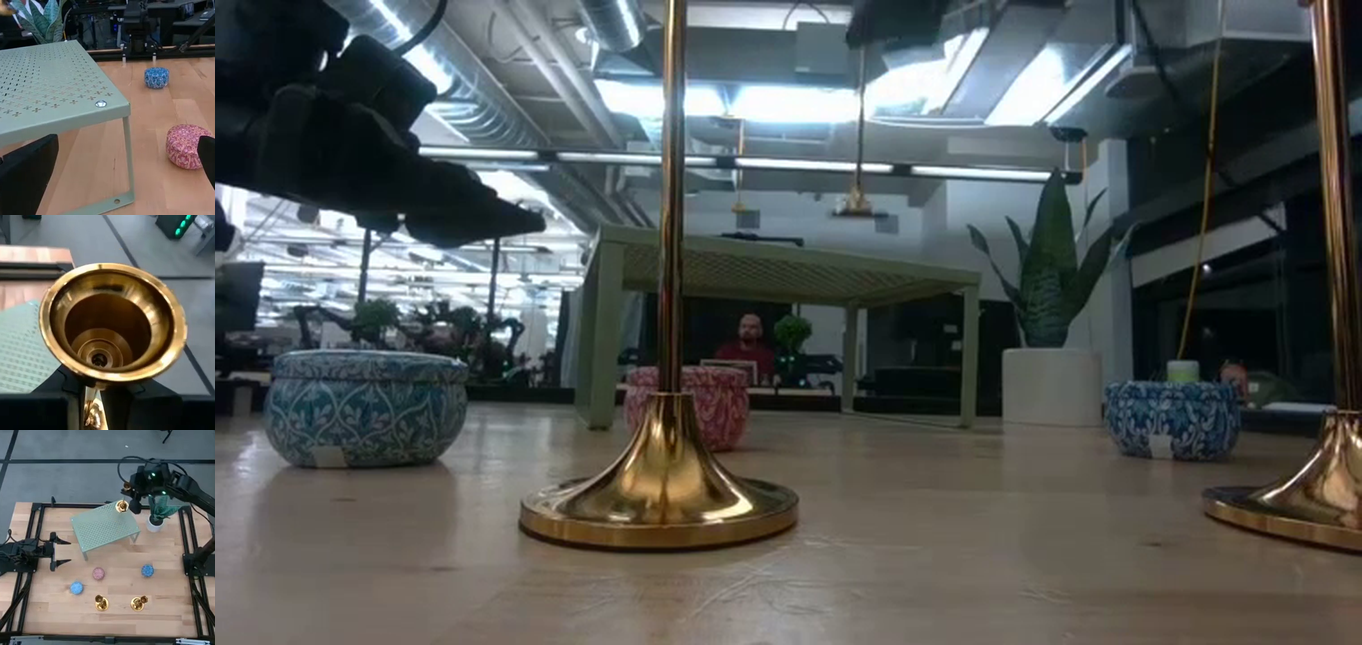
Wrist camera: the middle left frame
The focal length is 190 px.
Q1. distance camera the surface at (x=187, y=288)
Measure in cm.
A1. roughly 251.5cm

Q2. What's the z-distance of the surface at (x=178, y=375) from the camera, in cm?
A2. roughly 168.7cm

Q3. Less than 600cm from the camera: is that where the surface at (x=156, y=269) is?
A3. yes

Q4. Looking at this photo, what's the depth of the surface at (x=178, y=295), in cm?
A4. roughly 237.3cm

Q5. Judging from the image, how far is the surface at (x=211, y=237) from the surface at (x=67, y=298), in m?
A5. roughly 3.415m

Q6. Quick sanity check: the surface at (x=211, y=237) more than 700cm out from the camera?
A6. no

